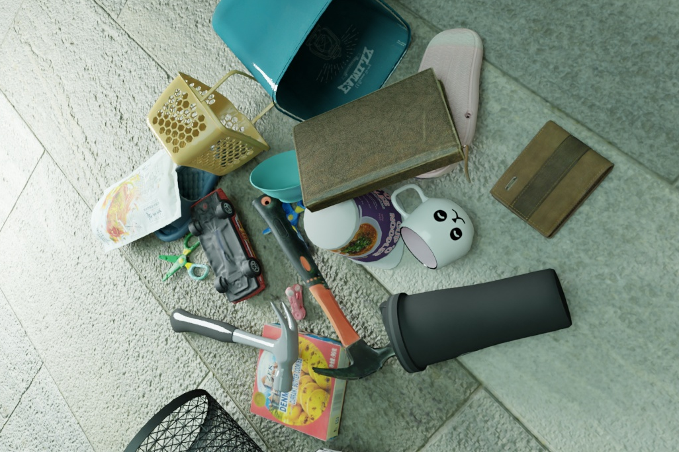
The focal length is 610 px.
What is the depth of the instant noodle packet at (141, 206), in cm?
111.0
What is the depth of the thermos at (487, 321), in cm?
77.1
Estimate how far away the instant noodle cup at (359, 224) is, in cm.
85.7
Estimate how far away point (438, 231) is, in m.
0.770
